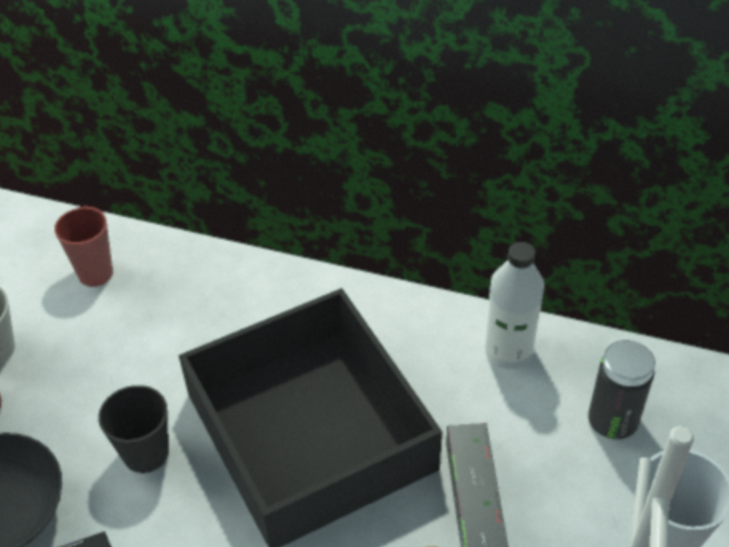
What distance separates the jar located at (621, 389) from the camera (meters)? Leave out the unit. 1.20
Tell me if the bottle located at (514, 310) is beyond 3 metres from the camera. no
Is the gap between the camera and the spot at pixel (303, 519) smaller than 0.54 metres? no
